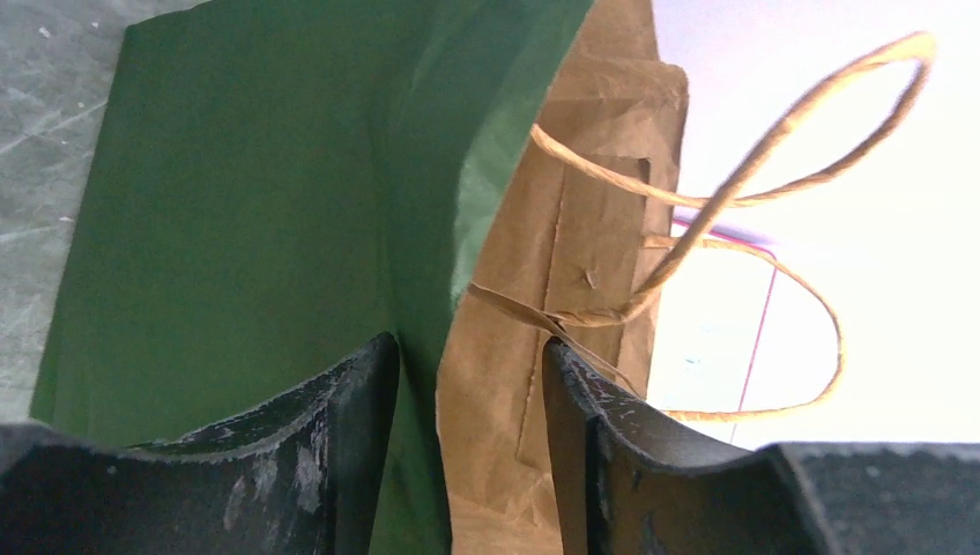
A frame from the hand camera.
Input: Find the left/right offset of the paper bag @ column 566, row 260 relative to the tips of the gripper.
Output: 4.3 centimetres to the right.
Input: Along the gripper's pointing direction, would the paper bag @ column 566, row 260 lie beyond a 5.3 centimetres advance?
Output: Yes.
